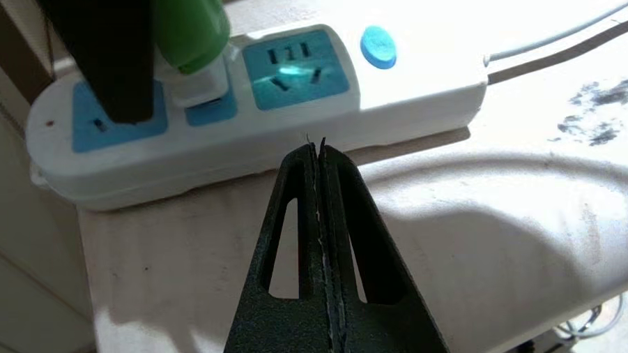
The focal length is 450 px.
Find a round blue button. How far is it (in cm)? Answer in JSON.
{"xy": [378, 47], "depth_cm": 19.5}
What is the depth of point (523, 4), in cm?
28.9
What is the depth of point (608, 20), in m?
0.273
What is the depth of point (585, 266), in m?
0.195
